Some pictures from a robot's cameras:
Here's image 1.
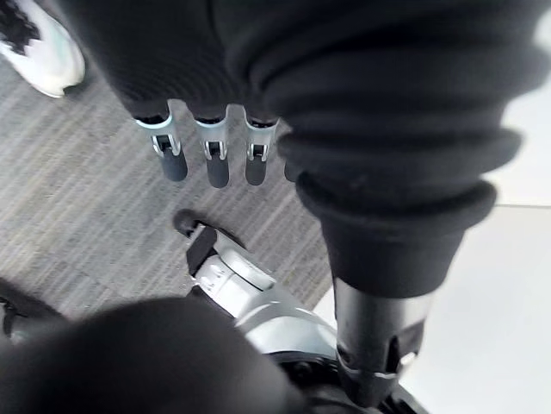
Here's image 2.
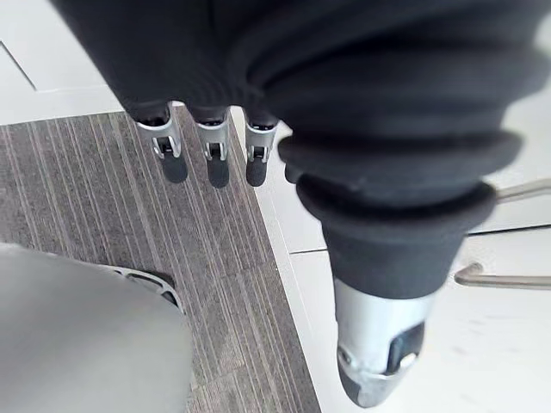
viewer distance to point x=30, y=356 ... 12.6 cm.
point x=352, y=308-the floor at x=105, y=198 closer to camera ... Point x=352, y=308.
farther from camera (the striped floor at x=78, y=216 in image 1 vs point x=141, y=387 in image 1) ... The striped floor at x=78, y=216 in image 1.
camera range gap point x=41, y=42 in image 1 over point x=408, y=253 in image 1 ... 35.7 cm.
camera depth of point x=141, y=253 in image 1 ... 55.7 cm.
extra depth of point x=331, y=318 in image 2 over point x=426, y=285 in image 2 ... 39.3 cm.
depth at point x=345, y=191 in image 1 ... 6.6 cm.
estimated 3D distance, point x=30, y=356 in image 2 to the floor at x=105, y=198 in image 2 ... 50.6 cm.
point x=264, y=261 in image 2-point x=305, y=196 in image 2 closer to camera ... Point x=305, y=196 in image 2.
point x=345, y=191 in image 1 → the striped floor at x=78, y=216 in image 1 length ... 61.6 cm.
